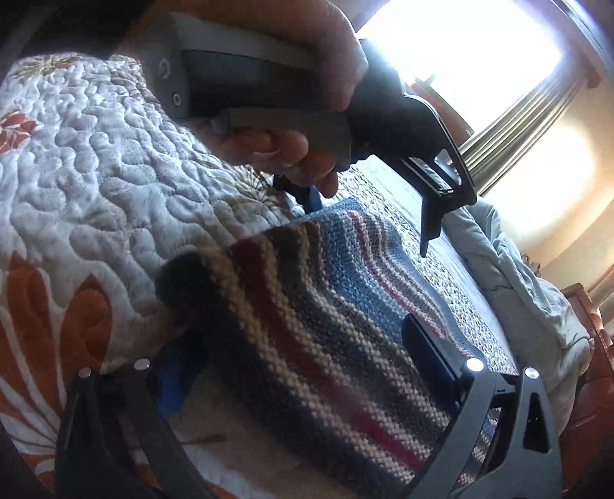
- the surface at (198, 72) depth (from camera) (cm): 4.8
- the surface at (254, 219) vs the surface at (153, 299) farther: surface at (254, 219)
- the surface at (349, 83) depth value (cm): 8.2
